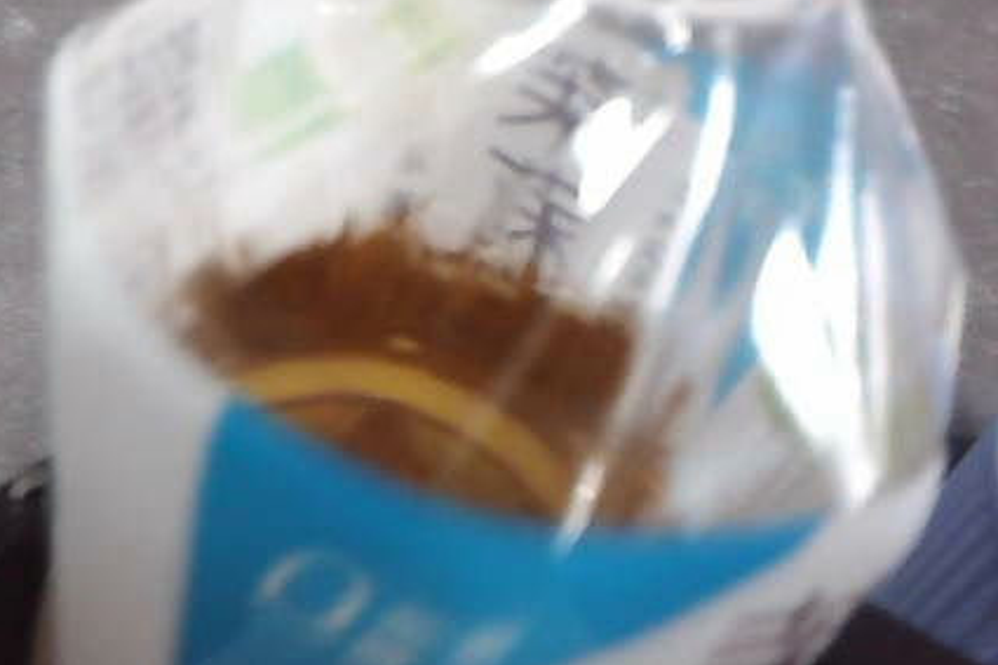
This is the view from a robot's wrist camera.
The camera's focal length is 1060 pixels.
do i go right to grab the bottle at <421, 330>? yes
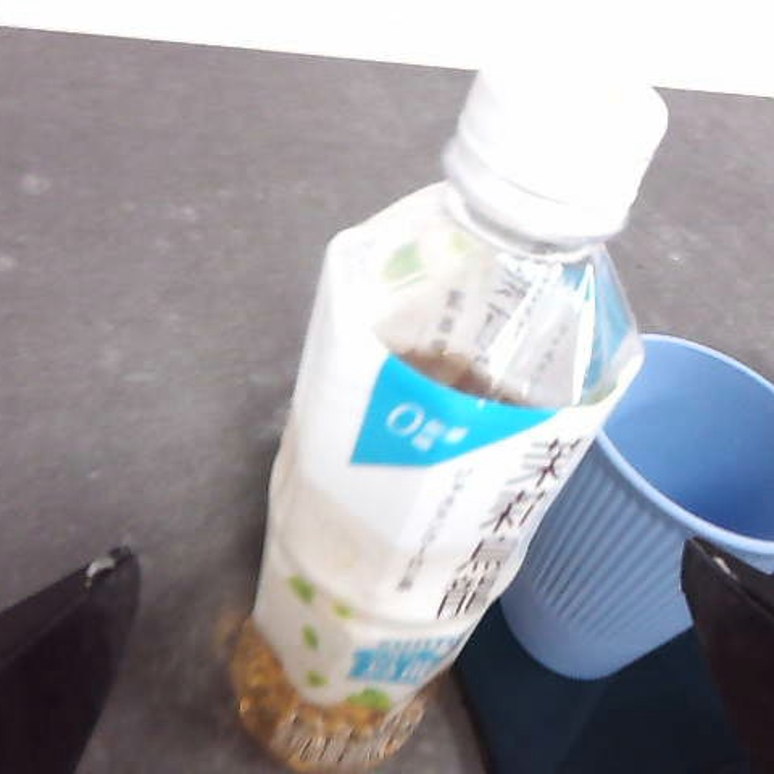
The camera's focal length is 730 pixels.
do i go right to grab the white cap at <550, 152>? yes
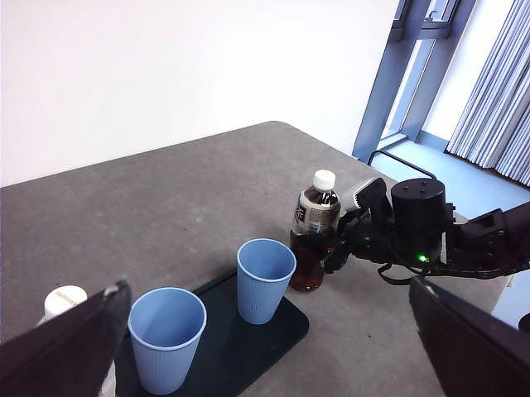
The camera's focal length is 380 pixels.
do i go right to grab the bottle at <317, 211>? yes
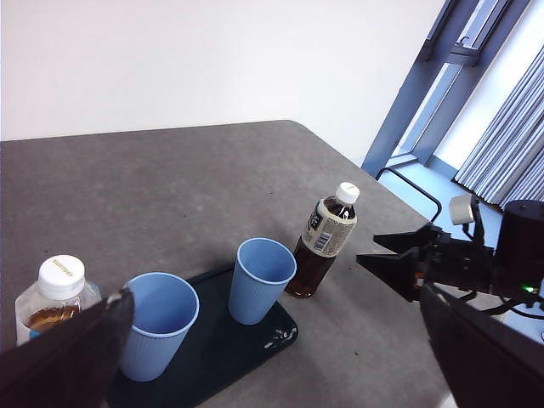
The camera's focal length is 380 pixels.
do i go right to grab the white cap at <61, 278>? no
